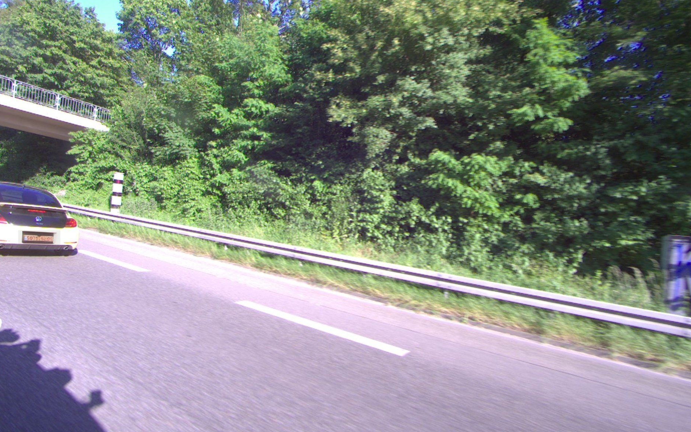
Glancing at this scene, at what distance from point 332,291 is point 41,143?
31.2 m

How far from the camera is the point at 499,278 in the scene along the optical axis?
30.9ft

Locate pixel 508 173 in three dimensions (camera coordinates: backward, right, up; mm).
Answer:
(-10904, 4842, 1214)

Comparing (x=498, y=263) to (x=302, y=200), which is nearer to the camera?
(x=498, y=263)

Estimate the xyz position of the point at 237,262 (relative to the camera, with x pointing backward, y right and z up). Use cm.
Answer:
(-1066, -318, -132)

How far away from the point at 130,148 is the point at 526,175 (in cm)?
2149

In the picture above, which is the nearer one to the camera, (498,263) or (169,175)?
(498,263)

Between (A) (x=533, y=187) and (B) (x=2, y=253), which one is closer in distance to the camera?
(B) (x=2, y=253)

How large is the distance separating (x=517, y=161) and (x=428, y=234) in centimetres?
342

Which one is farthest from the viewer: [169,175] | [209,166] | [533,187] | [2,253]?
[169,175]

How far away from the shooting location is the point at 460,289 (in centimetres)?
759

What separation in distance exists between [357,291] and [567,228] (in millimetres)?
5512

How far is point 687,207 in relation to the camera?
7.31 meters

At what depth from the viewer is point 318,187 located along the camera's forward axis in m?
13.3

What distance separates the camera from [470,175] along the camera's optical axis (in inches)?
413

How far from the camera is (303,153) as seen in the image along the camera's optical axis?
46.9 ft

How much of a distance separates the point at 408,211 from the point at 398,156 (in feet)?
7.01

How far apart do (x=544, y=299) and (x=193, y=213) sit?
14027 mm

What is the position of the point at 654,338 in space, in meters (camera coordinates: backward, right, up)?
(-5.93, 5.03, -1.92)

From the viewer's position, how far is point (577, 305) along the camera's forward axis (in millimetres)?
6581

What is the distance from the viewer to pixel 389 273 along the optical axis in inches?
332

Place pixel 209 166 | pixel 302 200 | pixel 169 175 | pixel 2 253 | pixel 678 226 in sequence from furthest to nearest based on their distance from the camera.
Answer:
pixel 169 175 > pixel 209 166 > pixel 302 200 > pixel 678 226 > pixel 2 253

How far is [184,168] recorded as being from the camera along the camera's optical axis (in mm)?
18030
